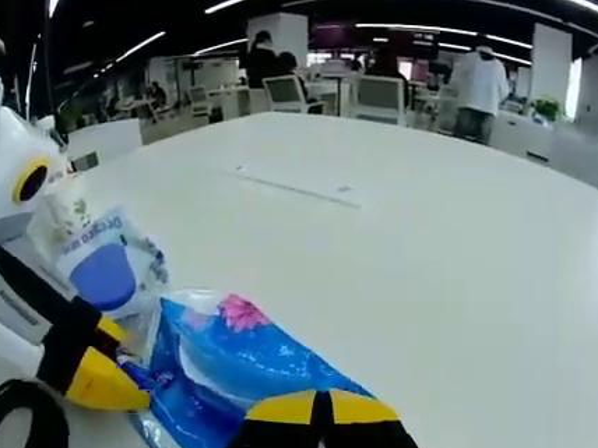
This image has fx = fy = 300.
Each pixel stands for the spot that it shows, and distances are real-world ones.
### How far is the spot at pixel [126, 69] from the spot at pixel [431, 157]?
About 653.2 cm

### Is the spot at pixel [126, 69] nearer to the camera than the spot at pixel [495, 43], or the other way round?
The spot at pixel [495, 43]

### What's the distance between the spot at pixel [116, 224] and the spot at pixel [127, 98]?
About 630.1 cm

### If you measured straight from the spot at pixel [178, 239] to the spot at pixel [495, 43] with a ruler, what would you get?
About 595.9 cm

### Tell me which of the spot at pixel [127, 98] and the spot at pixel [178, 239] is more distant from the lens.
The spot at pixel [127, 98]

### distance from camera to the spot at pixel [359, 338]?
About 17.9 cm

### Which one is farther, camera-wise: the spot at pixel [116, 224] or the spot at pixel [431, 157]?
The spot at pixel [431, 157]

